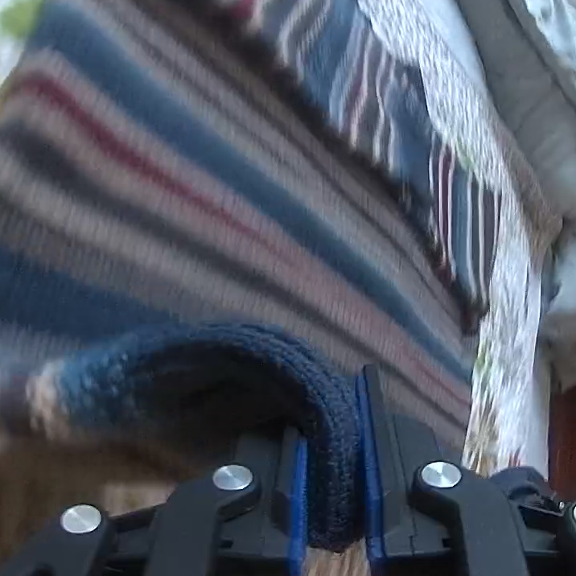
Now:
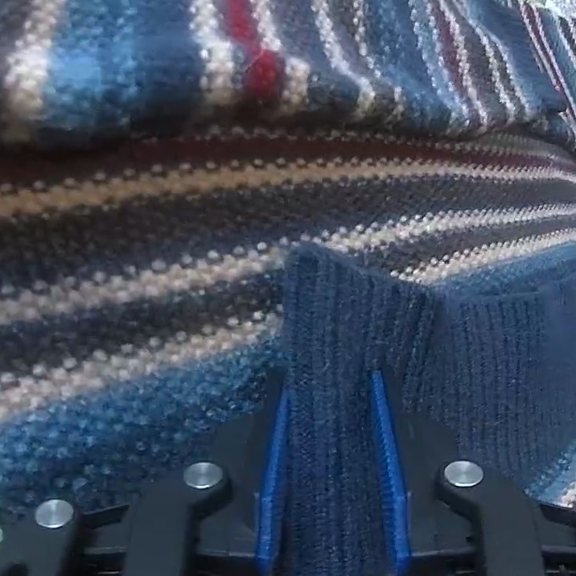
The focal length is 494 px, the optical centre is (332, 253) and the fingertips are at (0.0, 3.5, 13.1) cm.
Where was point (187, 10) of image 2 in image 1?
out of view
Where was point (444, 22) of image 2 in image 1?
[358, 85]
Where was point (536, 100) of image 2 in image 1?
[404, 174]
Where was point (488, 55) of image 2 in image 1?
[381, 123]
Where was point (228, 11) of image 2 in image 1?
out of view
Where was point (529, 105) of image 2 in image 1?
[394, 169]
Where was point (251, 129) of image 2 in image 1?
[224, 34]
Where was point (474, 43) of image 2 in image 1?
[373, 108]
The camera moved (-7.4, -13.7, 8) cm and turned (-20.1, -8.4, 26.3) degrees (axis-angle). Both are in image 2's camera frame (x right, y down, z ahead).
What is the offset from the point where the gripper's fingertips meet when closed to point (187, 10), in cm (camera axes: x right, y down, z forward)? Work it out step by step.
Same point in image 1: out of view, so can't triangulate
Estimated depth: about 11.6 cm
Right of the camera: about -3.9 cm
Down from the camera: about -6.5 cm
Offset = (right, down, depth) - fingertips = (-3.9, -6.5, 11.6) - (0.0, 3.5, 13.1) = (-3.9, -10.0, -1.5) cm
Between the fingers? no
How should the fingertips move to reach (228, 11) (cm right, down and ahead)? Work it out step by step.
Same point in image 1: out of view, so can't triangulate
Estimated depth: about 12.7 cm
Right of the camera: about -3.0 cm
Down from the camera: about -6.9 cm
Offset = (right, down, depth) - fingertips = (-3.0, -6.9, 12.7) - (0.0, 3.5, 13.1) = (-3.0, -10.4, -0.4) cm
Between the fingers? no
